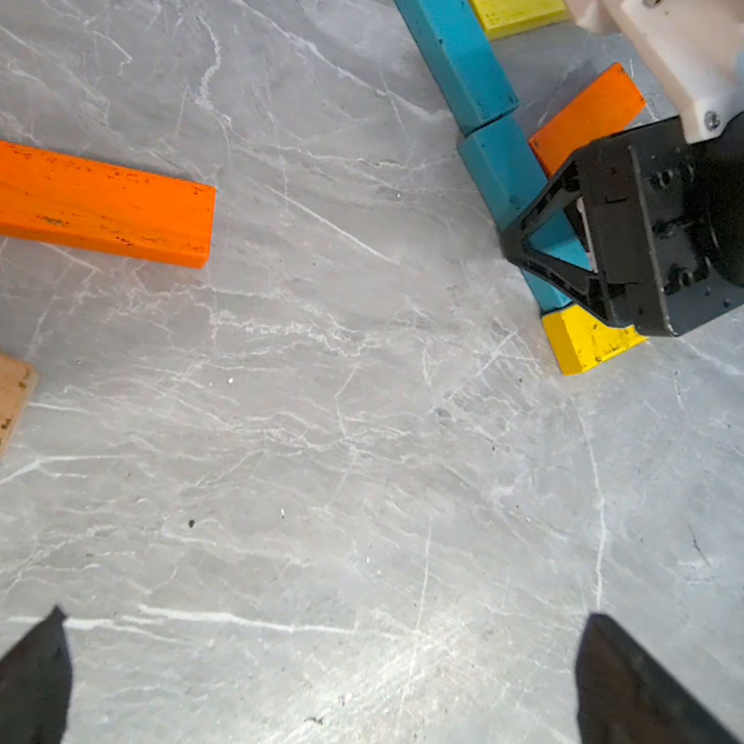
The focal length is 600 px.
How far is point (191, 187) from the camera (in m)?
0.234
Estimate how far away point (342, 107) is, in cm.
28.4
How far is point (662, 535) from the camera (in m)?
0.302
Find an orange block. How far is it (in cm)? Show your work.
Pixel: (29, 193)
Opposite edges: (73, 246), (92, 161)
Size in pixels = sqrt((92 - 73)**2 + (246 - 161)**2) = 87 px
Real size ~ 3.1 cm
Depth = focal length * real size / size in pixels = 600 * 3.1 / 87 = 21.4 cm
